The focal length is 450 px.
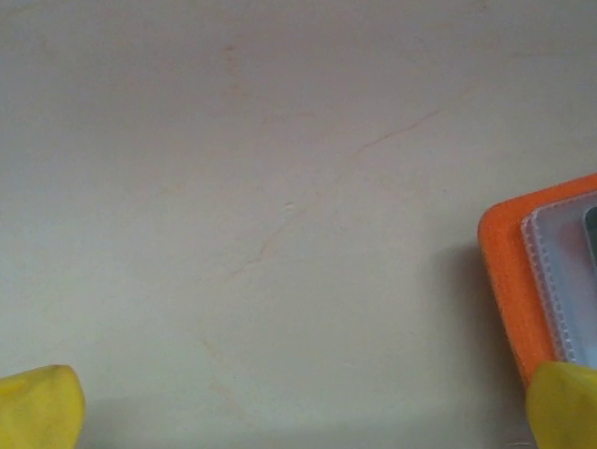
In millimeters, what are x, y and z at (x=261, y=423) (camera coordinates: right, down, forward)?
(-10, 52, 116)

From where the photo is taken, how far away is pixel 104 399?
0.378 feet

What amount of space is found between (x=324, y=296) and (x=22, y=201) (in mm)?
84

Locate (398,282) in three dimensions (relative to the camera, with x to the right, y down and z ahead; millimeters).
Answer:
(27, 15, 119)

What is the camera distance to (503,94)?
12.3 cm

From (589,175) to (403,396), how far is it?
0.073 m

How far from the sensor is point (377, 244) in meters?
0.119

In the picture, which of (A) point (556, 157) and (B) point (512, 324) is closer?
(B) point (512, 324)

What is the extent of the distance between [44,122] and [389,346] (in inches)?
4.32

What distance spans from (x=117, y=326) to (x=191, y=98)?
0.209 feet

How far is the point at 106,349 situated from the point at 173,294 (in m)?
0.022

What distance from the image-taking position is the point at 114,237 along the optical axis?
117 mm

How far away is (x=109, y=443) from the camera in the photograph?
115mm

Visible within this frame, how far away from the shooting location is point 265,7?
12.2cm

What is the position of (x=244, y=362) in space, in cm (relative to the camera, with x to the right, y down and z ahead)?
(-1.4, 3.6, 11.7)

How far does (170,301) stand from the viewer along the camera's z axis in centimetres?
11.7

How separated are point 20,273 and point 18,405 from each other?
0.051 metres

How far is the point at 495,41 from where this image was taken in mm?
123

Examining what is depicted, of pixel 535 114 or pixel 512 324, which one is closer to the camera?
pixel 512 324

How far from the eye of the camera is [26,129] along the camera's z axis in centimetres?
11.8
